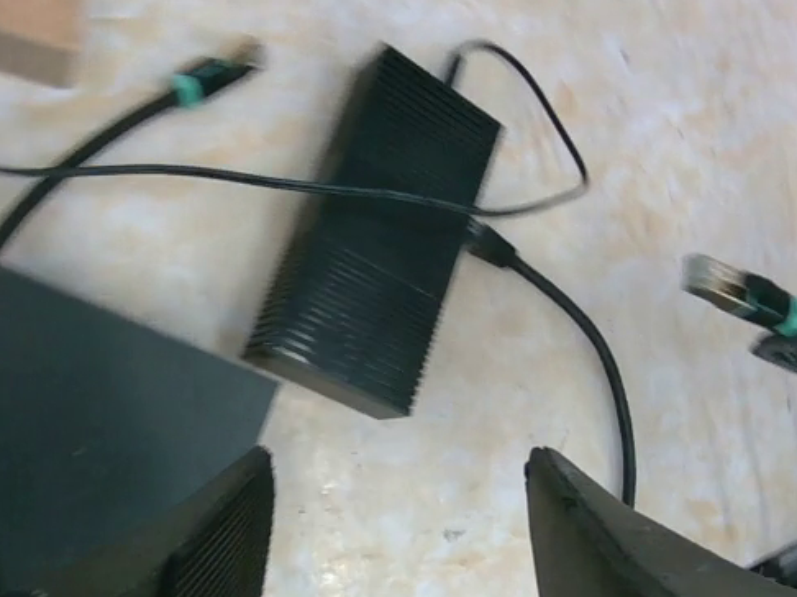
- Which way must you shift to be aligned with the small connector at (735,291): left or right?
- Right, that's it.
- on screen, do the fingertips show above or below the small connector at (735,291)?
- In the shot, the fingertips are below the small connector at (735,291).
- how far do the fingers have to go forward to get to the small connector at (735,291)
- 8 cm more.
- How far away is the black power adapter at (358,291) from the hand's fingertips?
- That's about 14 cm.
